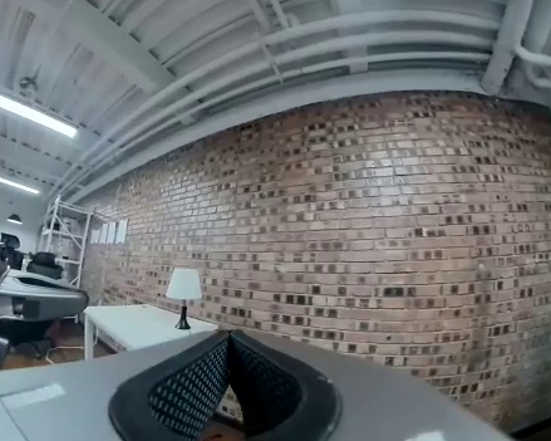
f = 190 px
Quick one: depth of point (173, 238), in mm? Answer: 1461
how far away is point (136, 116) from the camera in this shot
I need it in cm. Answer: 145.2
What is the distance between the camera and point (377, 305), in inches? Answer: 36.3
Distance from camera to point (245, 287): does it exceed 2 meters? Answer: nope
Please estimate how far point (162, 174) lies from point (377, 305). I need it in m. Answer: 2.156
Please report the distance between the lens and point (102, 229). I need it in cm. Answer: 197.6
